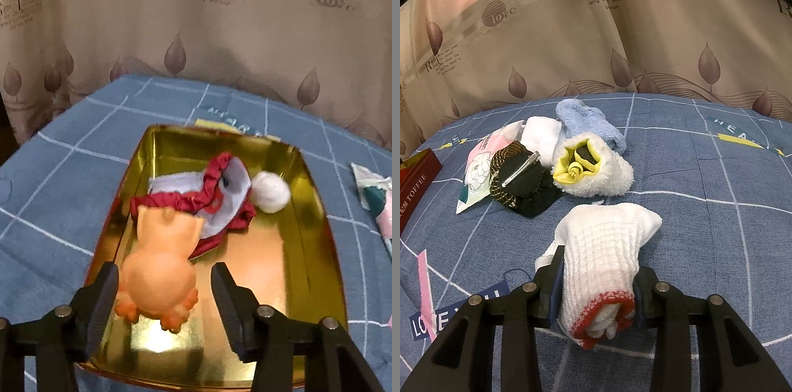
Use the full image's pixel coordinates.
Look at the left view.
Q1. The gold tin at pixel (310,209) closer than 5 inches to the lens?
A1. No.

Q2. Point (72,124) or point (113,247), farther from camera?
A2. point (72,124)

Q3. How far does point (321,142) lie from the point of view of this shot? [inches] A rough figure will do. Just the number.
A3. 14

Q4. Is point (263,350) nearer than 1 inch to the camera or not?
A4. No.

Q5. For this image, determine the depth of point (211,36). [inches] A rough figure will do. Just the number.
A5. 15

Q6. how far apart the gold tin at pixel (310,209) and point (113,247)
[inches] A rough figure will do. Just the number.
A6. 7

